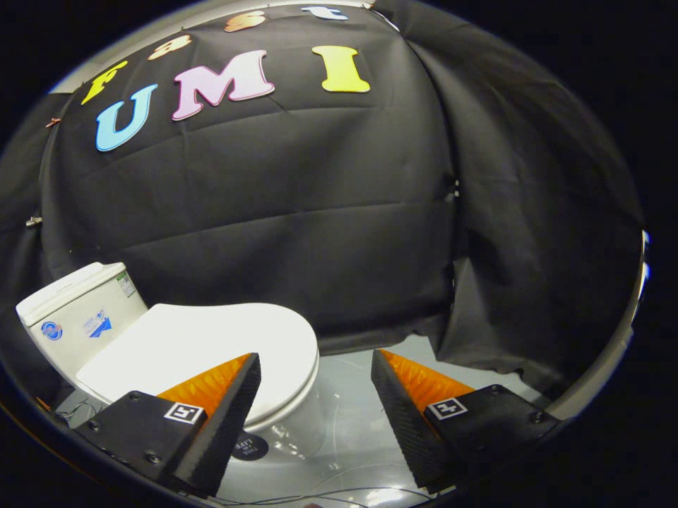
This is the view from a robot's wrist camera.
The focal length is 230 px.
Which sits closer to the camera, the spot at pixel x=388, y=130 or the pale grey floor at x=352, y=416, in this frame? the pale grey floor at x=352, y=416
